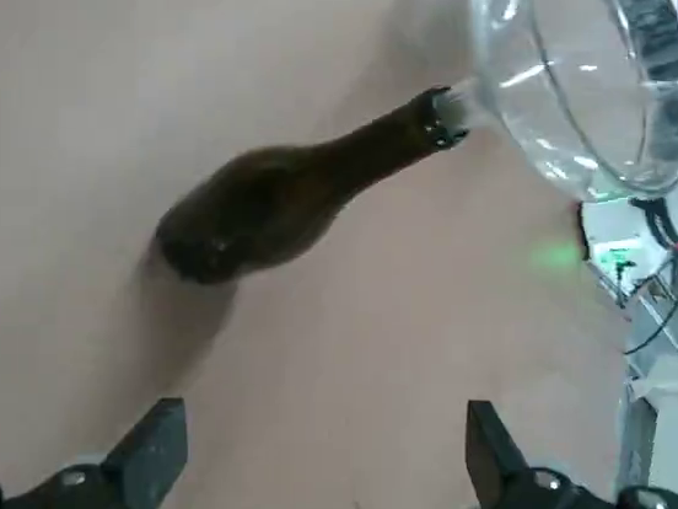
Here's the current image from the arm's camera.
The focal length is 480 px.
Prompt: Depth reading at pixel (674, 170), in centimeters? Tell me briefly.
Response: The scene depth at pixel (674, 170) is 18.7cm.

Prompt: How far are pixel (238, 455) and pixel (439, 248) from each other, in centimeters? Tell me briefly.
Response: The estimated distance from pixel (439, 248) to pixel (238, 455) is 36.1cm.

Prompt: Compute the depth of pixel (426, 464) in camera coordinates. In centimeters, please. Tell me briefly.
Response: Pixel (426, 464) lies at roughly 55.7cm from the camera.

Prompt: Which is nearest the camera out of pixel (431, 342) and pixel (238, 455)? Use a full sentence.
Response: For pixel (431, 342) versus pixel (238, 455), closer to the camera is pixel (238, 455).

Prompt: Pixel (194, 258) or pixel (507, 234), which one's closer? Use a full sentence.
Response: Of the two, pixel (507, 234) and pixel (194, 258), the one nearest the camera is pixel (194, 258).

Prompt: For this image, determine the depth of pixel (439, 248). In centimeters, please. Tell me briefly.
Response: Pixel (439, 248) lies at roughly 64.1cm from the camera.

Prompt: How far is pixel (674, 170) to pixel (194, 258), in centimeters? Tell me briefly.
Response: Pixel (194, 258) lies at a distance from pixel (674, 170) of about 32.7cm.

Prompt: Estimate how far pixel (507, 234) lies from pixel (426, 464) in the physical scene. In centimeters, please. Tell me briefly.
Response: A string stretched from pixel (426, 464) to pixel (507, 234) would measure 37.4cm.

